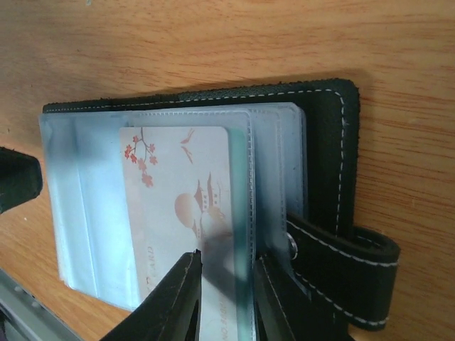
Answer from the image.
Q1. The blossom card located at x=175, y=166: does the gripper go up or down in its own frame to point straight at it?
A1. up

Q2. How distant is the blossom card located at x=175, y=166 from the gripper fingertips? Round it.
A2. 4cm

